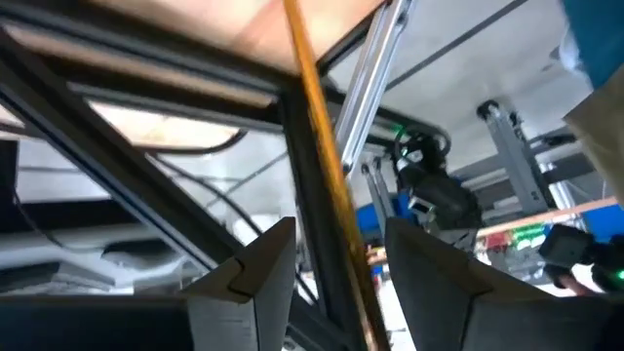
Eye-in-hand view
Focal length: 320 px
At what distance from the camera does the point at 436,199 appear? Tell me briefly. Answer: Close to 42.7 centimeters.
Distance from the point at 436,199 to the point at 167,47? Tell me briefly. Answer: About 36.2 centimeters, straight-line.
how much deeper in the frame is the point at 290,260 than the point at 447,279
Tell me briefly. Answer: That's about 2.2 centimeters.
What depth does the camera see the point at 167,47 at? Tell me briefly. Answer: About 20.5 centimeters.
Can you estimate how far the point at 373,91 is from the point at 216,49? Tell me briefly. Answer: Around 11.9 centimeters.
